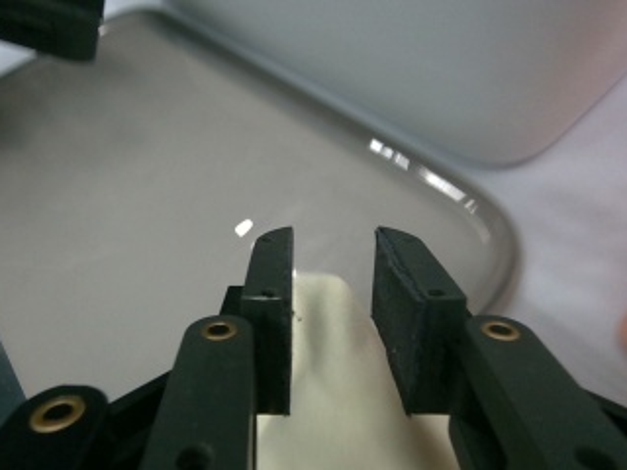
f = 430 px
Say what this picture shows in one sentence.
A black gripper is positioned over a shiny grey tray, with a smooth cream-coloured object between its jaws.

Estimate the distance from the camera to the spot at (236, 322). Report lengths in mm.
72 mm.

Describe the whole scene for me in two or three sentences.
My black gripper jaws reach in from the bottom of the view, with something smooth and cream-coloured between them. Beyond them is a glossy grey tray with rounded corners, and a smooth pale grey object stands beside it on a whitish surface. Another dark piece pokes in at the top left corner.

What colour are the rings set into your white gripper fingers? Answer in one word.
Gold, though the fingers are black, not white.

